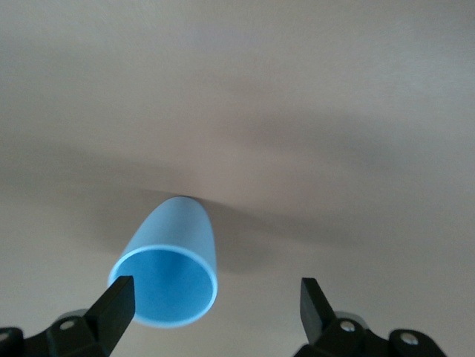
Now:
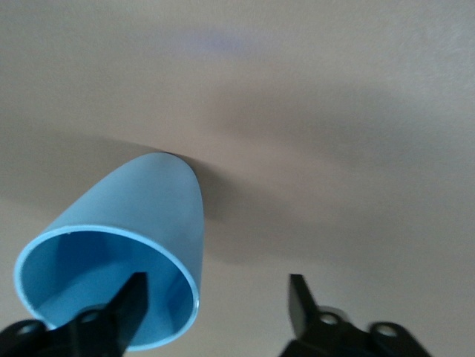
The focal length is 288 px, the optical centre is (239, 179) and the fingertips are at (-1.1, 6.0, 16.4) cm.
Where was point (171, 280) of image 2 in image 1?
[195, 279]
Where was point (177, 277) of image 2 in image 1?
[200, 276]
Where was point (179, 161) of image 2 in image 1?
[194, 201]
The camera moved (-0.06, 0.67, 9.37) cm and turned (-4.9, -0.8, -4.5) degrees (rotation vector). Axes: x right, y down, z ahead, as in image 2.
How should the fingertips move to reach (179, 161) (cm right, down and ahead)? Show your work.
Match in image 1: (194, 201)
Lens distortion: small
Without the rotation = (194, 201) rotated by (4.9, 0.8, 4.5) degrees = (198, 173)
Disparity in x = 198 - 179 = 19 px
Pixels from centre = 198 - 239 = -41 px
Depth = (focal length · move right - pixels from centre · move ahead) / disparity = (288 · (-0.06) - (-41) · 9.37) / 19 = (-17.28 - (-384.17)) / 19 = 366.89 / 19 = 19.3 cm
Right of the camera = (x - centre x) · depth / focal length = (179 - 239) · 19.3 / 288 = -4.0 cm
Down from the camera = (y - centre y) · depth / focal length = (161 - 179) · 19.3 / 288 = -1.2 cm
From the fingertips = (right, down, depth) - fingertips = (-4.0, -1.2, 19.3) - (-1.1, 6.0, 16.4) = (-2.9, -7.2, 2.9) cm
Between the fingers? no
